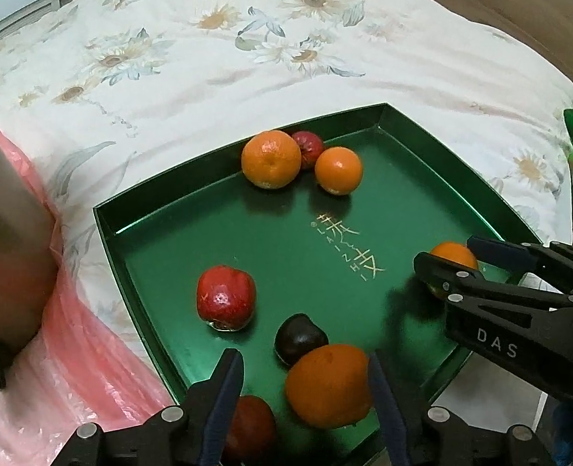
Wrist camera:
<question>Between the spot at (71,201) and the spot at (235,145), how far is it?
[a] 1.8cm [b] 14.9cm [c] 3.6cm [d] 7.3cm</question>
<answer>[b]</answer>
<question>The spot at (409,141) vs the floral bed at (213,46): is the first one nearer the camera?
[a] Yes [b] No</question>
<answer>[a]</answer>
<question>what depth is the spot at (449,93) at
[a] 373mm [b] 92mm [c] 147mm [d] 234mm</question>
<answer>[a]</answer>
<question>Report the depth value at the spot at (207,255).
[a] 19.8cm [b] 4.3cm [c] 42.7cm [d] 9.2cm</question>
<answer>[a]</answer>
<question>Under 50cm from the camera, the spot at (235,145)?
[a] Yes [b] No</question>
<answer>[a]</answer>
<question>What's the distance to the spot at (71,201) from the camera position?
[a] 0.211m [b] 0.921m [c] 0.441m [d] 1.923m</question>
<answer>[a]</answer>
